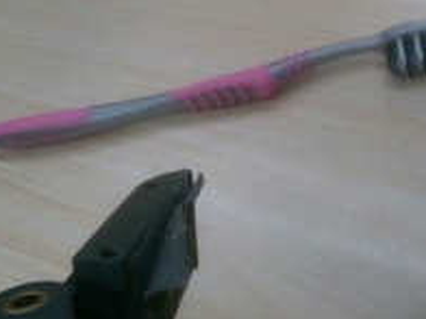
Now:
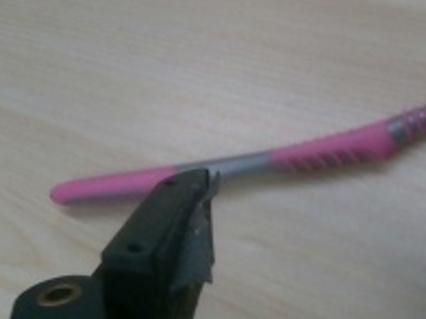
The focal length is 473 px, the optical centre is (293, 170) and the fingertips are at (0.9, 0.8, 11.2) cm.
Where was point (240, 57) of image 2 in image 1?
[158, 28]
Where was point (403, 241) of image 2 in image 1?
[284, 162]
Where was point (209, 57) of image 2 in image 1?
[133, 30]
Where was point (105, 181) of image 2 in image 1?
[29, 124]
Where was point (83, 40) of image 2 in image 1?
[26, 21]
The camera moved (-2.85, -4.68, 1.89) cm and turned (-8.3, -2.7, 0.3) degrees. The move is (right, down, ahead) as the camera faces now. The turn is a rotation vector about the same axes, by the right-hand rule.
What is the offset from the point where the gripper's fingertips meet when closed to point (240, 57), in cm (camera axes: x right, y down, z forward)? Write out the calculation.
Match in image 1: (158, 28)
Lens distortion: small
Corrected for the turn = (158, 28) rotated by (8.3, 2.7, -0.3) degrees = (174, -48)
Shift in y = -48 − 57 = -105 px
Pixels from centre = -48 − 170 = -218 px
Depth = (focal length × move down − pixels from centre × move ahead) ÷ shift = (473 × (-4.68) − (-218) × 1.89) ÷ (-105) = (-2213.64 − (-412.02)) ÷ (-105) = -1801.62 ÷ (-105) = 17.2 cm
Right of the camera = (x − centre x) × depth ÷ focal length = (240 − 293) × 17.2 ÷ 473 = -1.9 cm
Down from the camera = (y − centre y) × depth ÷ focal length = (57 − 170) × 17.2 ÷ 473 = -4.1 cm
From the fingertips = (right, down, depth) − fingertips = (-1.9, -4.1, 17.2) − (0.9, 0.8, 11.2) = (-2.8, -4.9, 6.0) cm
Would closing now pinch that exact spot? no
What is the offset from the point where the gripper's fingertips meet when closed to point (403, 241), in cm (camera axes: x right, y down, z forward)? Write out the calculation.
Match in image 1: (284, 162)
Lens distortion: small
Corrected for the turn = (284, 162) rotated by (8.3, 2.7, -0.3) degrees = (306, 93)
Shift in y = 93 − 241 = -148 px
Pixels from centre = 93 − 170 = -77 px
Depth = (focal length × move down − pixels from centre × move ahead) ÷ shift = (473 × (-4.68) − (-77) × 1.89) ÷ (-148) = (-2213.64 − (-145.53)) ÷ (-148) = -2068.11 ÷ (-148) = 14.0 cm
Right of the camera = (x − centre x) × depth ÷ focal length = (403 − 293) × 14.0 ÷ 473 = 3.3 cm
Down from the camera = (y − centre y) × depth ÷ focal length = (241 − 170) × 14.0 ÷ 473 = 2.1 cm
From the fingertips = (right, down, depth) − fingertips = (3.3, 2.1, 14.0) − (0.9, 0.8, 11.2) = (2.4, 1.3, 2.8) cm
Would closing now pinch that exact spot? no
